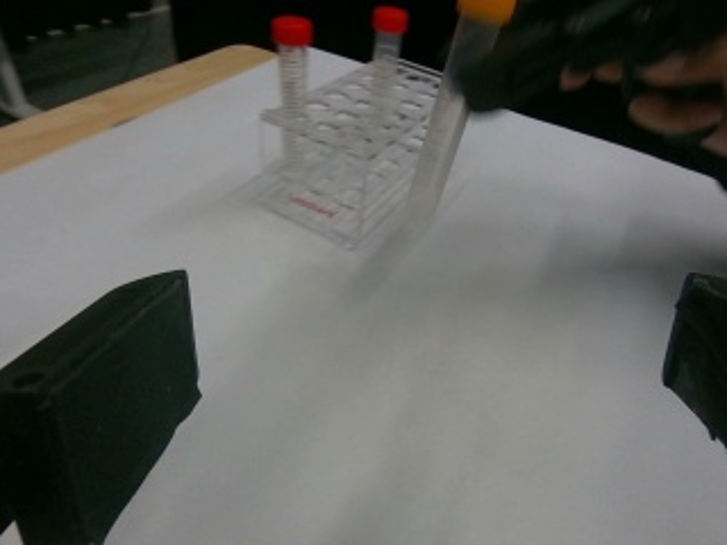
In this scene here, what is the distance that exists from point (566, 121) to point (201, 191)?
1.505ft

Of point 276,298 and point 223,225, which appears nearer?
point 276,298

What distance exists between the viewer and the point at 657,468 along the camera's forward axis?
0.237m

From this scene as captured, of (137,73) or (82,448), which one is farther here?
(137,73)

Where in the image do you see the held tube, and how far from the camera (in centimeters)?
(446, 126), 21.1 centimeters

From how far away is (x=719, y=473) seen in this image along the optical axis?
0.238 metres

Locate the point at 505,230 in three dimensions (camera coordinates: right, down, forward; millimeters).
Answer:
(109, -32, 372)

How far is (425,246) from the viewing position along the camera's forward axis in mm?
348

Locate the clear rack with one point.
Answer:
[351, 171]

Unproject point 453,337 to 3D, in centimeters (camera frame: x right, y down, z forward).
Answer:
(5.3, 3.8, 28.8)

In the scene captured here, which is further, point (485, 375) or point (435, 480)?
point (485, 375)

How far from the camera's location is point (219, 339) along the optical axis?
0.270 metres

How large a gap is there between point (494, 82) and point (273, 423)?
180 mm

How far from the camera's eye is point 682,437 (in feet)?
0.825

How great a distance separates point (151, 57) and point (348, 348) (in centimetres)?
215.4

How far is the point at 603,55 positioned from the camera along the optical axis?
0.181 metres

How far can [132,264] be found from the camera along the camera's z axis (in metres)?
0.306

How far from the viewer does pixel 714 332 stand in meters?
0.075

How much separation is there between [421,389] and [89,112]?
418mm
